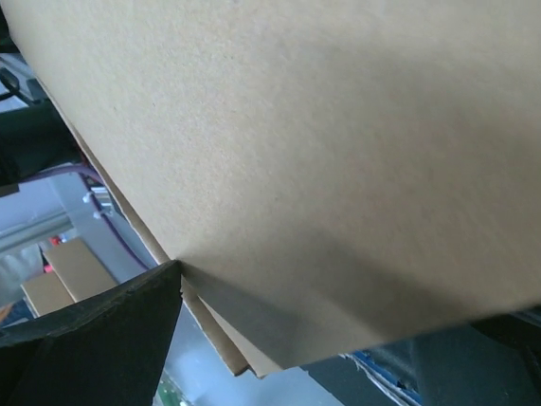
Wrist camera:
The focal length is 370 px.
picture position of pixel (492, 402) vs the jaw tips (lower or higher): Lower
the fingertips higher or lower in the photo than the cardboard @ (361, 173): Lower
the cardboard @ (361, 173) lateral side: Right
